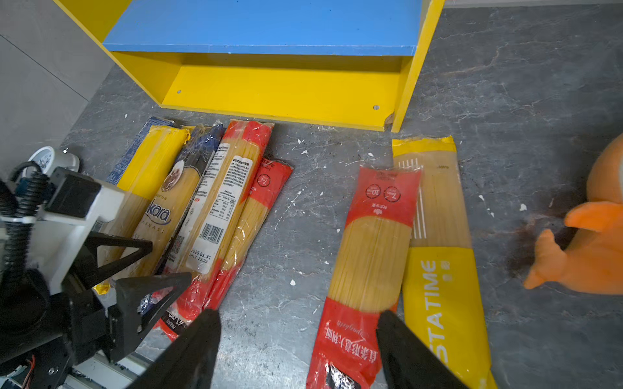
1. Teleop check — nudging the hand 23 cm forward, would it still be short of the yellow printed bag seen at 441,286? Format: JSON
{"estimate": false}
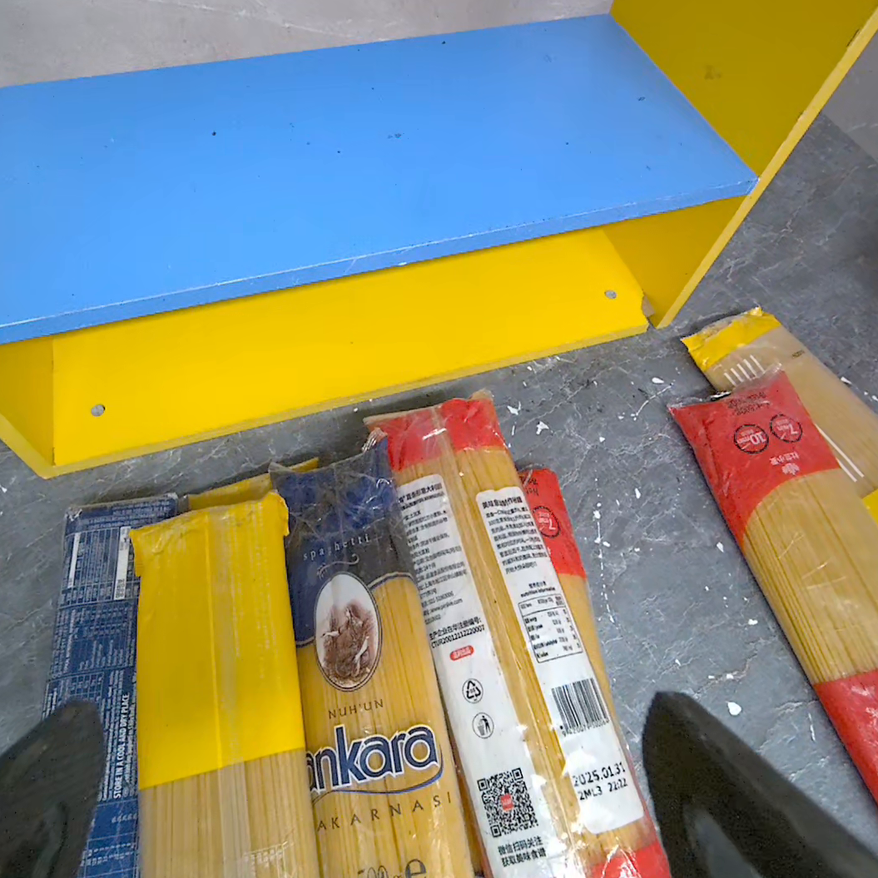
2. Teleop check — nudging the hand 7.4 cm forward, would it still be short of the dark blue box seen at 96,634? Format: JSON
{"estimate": true}
